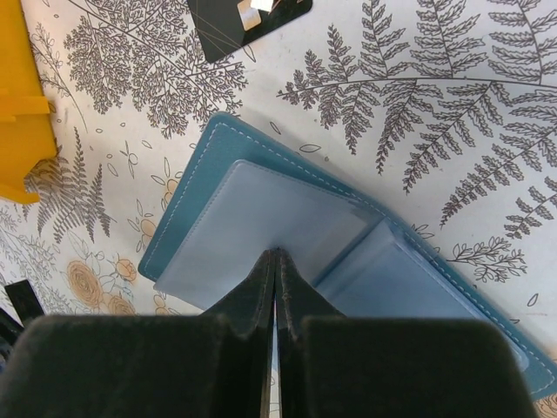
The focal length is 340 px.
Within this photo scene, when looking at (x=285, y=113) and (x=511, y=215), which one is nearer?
(x=511, y=215)

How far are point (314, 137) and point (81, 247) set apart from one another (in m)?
0.197

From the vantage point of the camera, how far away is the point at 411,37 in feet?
0.378

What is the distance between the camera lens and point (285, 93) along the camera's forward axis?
0.142m

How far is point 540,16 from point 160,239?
15.8 centimetres

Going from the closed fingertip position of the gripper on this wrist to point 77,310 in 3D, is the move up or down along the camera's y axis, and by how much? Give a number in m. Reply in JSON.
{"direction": "down", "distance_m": 0.060}

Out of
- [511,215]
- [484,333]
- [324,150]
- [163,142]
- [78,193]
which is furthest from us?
[78,193]

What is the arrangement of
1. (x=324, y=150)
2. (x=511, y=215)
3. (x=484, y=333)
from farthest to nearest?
(x=324, y=150) > (x=511, y=215) > (x=484, y=333)

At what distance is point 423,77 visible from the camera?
117 mm

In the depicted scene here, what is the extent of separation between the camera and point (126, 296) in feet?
0.778

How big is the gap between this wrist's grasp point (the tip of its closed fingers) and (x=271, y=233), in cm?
1.1

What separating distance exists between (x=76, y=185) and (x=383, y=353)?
0.245m

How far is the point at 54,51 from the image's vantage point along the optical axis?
197 mm

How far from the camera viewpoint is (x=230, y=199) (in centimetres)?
13.8

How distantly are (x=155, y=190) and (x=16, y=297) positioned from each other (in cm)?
23.6

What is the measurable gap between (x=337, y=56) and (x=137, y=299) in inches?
7.74

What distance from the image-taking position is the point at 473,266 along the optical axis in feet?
0.420

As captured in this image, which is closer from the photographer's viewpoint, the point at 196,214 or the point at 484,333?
the point at 484,333

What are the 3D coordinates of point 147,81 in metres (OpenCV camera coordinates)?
(-0.067, -0.067, 0.173)

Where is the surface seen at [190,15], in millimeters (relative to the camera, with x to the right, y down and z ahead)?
(-40, -88, 151)

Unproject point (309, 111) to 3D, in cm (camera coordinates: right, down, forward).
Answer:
(1.2, -4.1, 13.9)

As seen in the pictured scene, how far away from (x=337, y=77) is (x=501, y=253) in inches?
3.50

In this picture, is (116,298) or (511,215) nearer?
(511,215)

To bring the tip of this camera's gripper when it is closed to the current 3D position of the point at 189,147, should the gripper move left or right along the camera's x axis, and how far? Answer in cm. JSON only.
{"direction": "left", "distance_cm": 4.4}

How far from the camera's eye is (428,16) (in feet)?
0.365

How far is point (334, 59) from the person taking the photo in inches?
5.07

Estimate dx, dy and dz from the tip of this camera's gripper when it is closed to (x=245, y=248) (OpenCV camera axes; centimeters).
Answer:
(-1.3, -0.3, 0.5)
